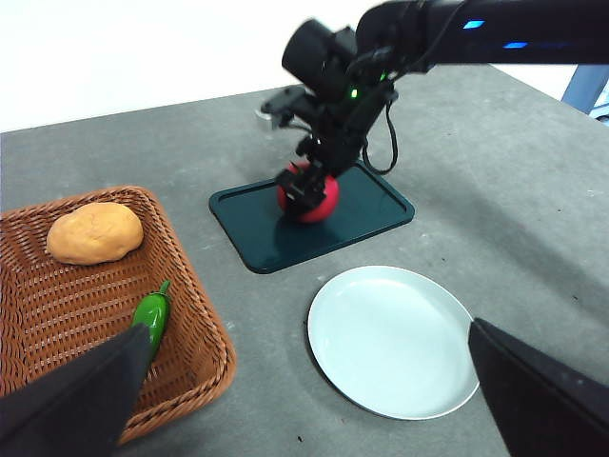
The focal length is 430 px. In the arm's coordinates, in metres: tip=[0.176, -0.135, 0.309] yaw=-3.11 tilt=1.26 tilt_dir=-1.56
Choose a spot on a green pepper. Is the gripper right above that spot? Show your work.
Green pepper: at (150, 315)
Going straight down, the gripper lands: below the image
Gap right in the image ≈ -0.136 m
Gap up in the image ≈ 0.194 m
Image right, in the arm's axes = (cos(yaw), sin(yaw)) = (cos(-3.11), sin(-3.11)) = (-1.000, -0.032)
Image up, in the arm's axes = (-sin(yaw), cos(yaw)) = (0.032, -1.000)
Move = gap right · image right + gap up · image up = -0.136 · (-1.000, -0.032) + 0.194 · (0.032, -1.000) = (0.142, -0.190) m
Goal = tip + move = (0.176, -0.135) + (0.142, -0.190) = (0.318, -0.325) m
Length of the move = √(0.142² + (-0.190)²) = 0.237 m
Lined up (within 0.02 m)? 0.237 ≥ 0.02, so no
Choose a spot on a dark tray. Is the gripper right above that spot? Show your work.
Dark tray: at (276, 243)
Going straight down, the gripper lands: below the image
Gap right in the image ≈ -0.026 m
Gap up in the image ≈ 0.348 m
Image right, in the arm's axes = (cos(yaw), sin(yaw)) = (cos(-3.11), sin(-3.11)) = (-1.000, -0.032)
Image up, in the arm's axes = (-sin(yaw), cos(yaw)) = (0.032, -1.000)
Move = gap right · image right + gap up · image up = -0.026 · (-1.000, -0.032) + 0.348 · (0.032, -1.000) = (0.037, -0.347) m
Goal = tip + move = (0.176, -0.135) + (0.037, -0.347) = (0.213, -0.482) m
Length of the move = √(0.037² + (-0.347)²) = 0.349 m
Lined up (within 0.02 m)? 0.349 ≥ 0.02, so no
